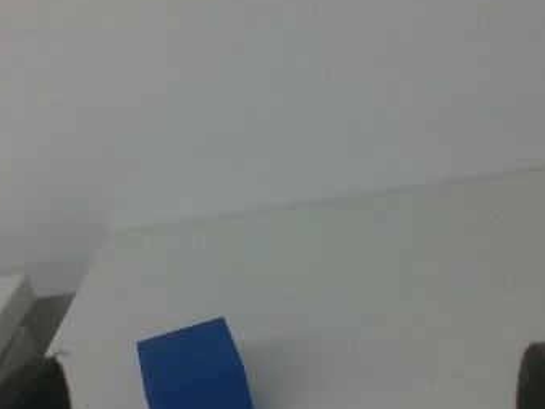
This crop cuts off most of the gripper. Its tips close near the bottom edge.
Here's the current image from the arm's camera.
How far does the blue cube sit to either side of the jaws?
A. 4.0 cm to the left
B. 4.0 cm to the right
A
Distance from the jaw tips to the blue cube along the approach axis?
A. 57.5 cm
B. 97.0 cm
C. 20.2 cm
D. 34.1 cm
C
